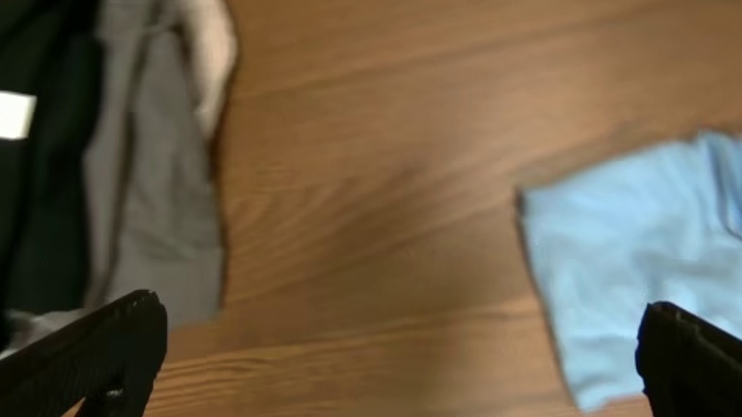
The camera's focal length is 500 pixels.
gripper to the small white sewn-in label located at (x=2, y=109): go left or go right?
left
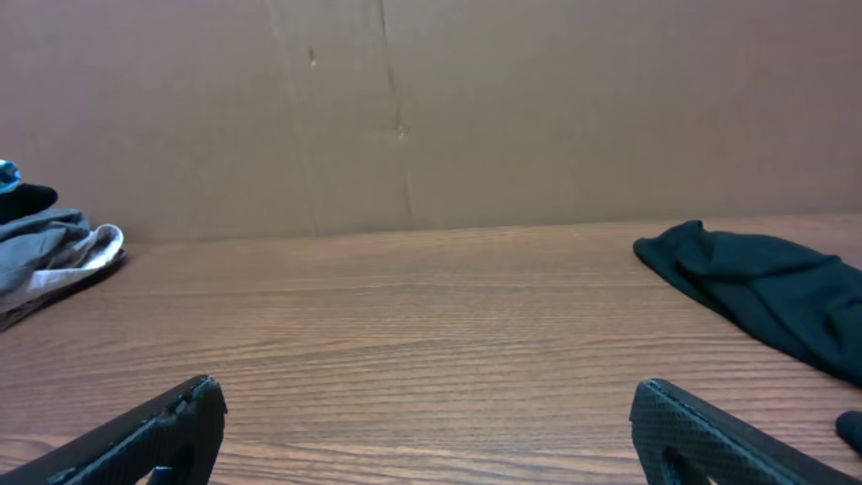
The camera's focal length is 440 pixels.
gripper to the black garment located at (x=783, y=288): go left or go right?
right
